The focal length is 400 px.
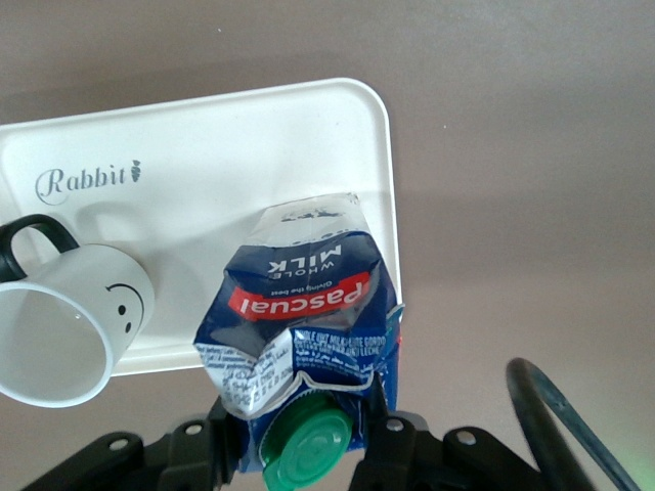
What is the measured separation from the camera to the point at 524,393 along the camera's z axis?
0.109 metres

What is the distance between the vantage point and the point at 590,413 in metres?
0.394

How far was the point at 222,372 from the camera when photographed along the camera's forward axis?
0.422 ft

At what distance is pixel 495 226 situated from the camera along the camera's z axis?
0.324 meters

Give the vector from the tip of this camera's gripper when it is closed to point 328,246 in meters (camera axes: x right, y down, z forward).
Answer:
(0.010, -0.060, 0.039)

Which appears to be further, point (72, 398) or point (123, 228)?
point (123, 228)

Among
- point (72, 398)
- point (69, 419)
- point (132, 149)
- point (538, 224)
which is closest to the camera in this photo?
point (72, 398)

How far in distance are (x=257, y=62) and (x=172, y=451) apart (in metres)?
0.256

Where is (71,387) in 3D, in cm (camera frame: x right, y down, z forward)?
(-17.8, 9.6, 27.0)

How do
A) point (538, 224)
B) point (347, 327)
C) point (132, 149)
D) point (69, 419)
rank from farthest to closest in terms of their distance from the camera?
point (69, 419), point (538, 224), point (132, 149), point (347, 327)

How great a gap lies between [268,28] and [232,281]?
192mm

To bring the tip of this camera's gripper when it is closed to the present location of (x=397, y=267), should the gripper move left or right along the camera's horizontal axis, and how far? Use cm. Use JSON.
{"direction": "right", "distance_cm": 6.7}

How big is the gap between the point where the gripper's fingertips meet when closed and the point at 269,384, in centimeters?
4.0

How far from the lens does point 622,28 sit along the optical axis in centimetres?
27.4

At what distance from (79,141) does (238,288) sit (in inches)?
8.37

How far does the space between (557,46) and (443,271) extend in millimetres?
185

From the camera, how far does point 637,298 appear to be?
0.348 meters

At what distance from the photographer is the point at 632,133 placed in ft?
0.981

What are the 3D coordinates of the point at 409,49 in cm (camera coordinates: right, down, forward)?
(5.6, -14.0, 27.8)

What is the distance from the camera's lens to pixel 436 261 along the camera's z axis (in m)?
0.334

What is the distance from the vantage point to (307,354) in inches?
5.21

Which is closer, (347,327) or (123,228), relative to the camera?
(347,327)

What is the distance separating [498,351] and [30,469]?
1.587ft

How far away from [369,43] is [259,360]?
0.240 meters

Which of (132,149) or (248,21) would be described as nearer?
(248,21)

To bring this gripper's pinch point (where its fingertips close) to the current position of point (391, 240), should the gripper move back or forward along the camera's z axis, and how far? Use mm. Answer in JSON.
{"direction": "forward", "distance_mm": 156}

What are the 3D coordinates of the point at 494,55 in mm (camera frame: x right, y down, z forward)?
(117, -136, 280)
